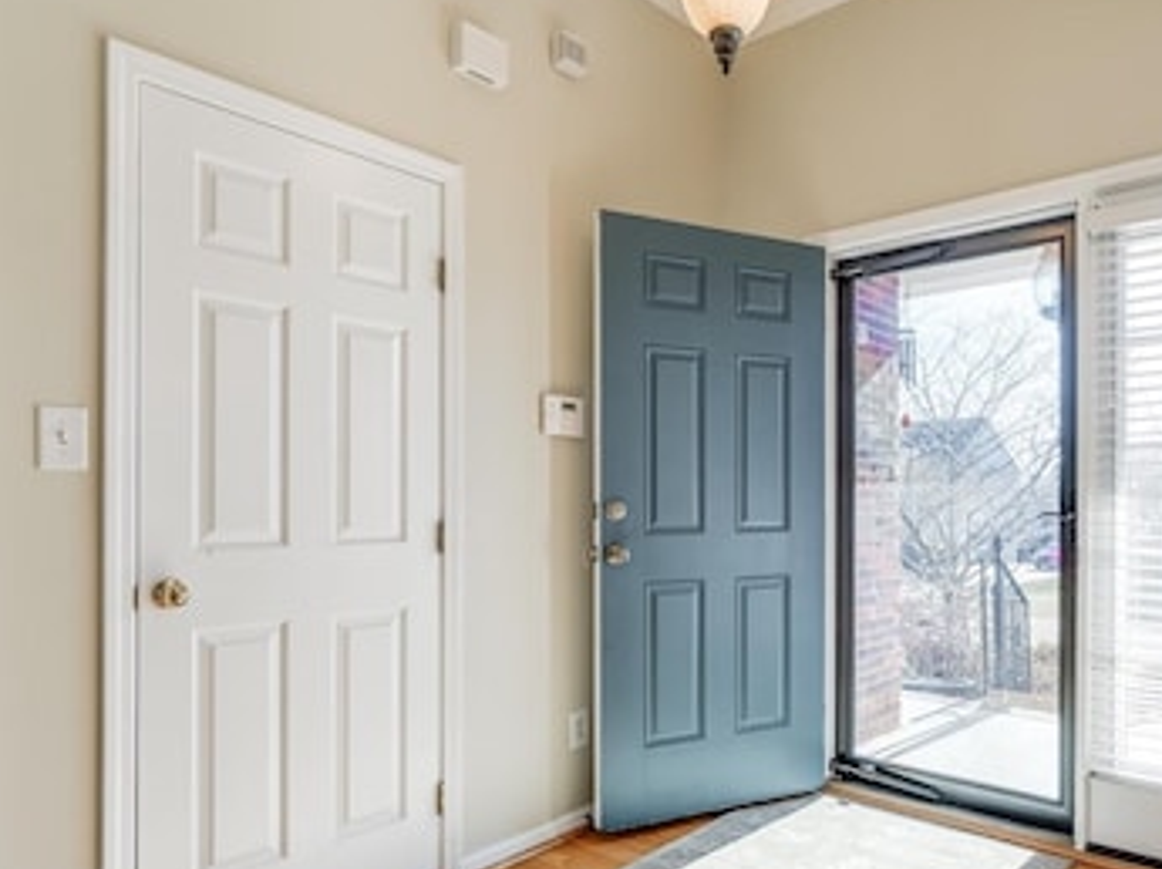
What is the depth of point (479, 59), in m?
2.531
